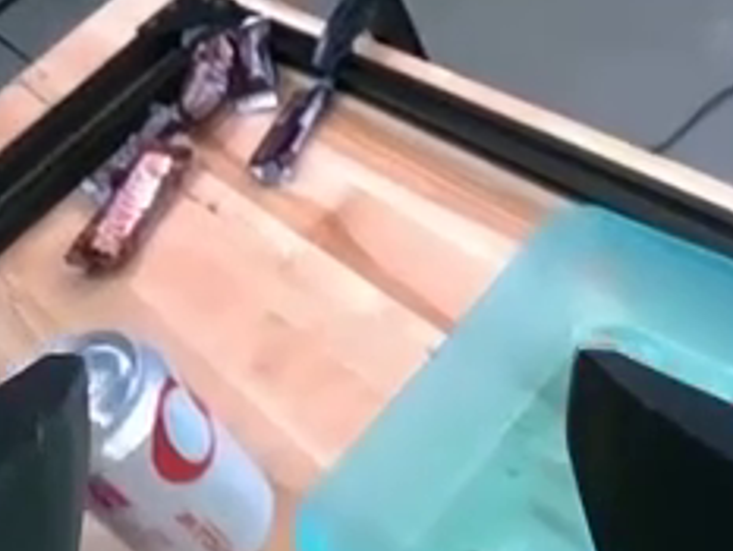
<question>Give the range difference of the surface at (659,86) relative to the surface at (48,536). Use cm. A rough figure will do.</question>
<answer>~174 centimetres</answer>
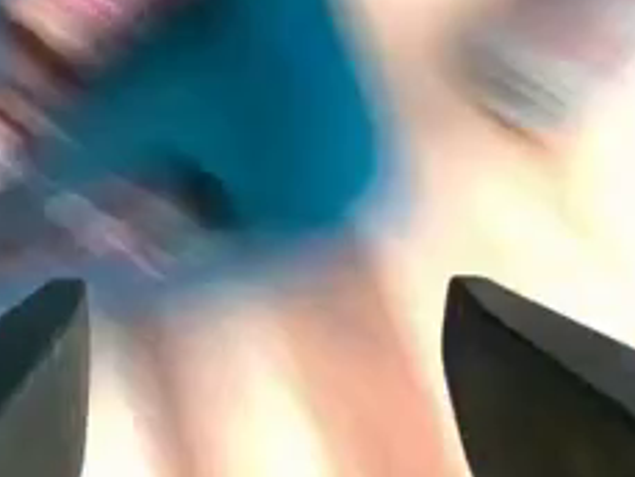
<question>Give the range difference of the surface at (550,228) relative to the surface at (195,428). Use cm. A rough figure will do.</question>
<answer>~5 centimetres</answer>
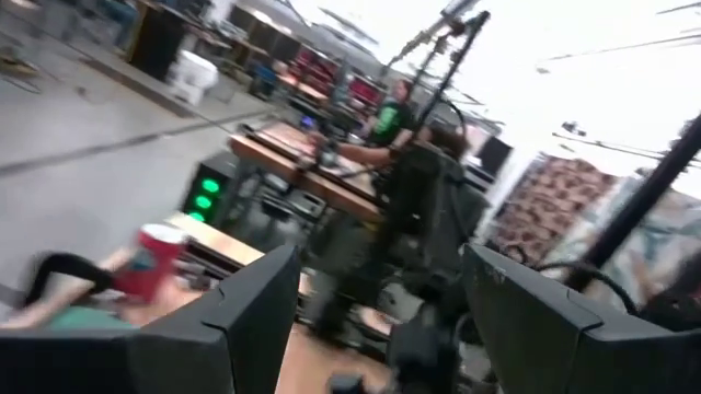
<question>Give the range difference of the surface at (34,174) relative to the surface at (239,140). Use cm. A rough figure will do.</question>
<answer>~42 centimetres</answer>
